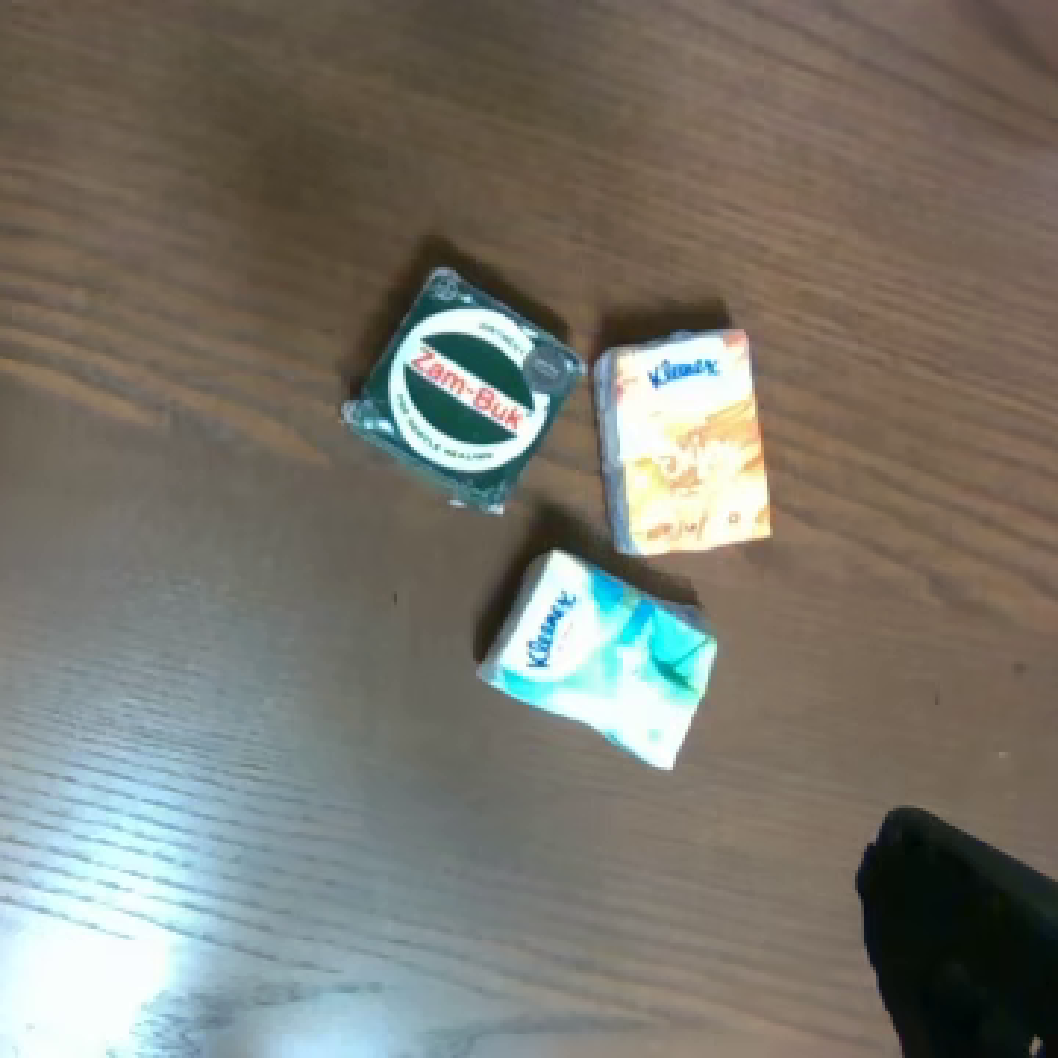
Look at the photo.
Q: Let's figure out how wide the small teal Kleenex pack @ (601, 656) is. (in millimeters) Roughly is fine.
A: 48 millimetres
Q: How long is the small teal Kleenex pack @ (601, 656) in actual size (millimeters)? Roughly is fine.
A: 73 millimetres
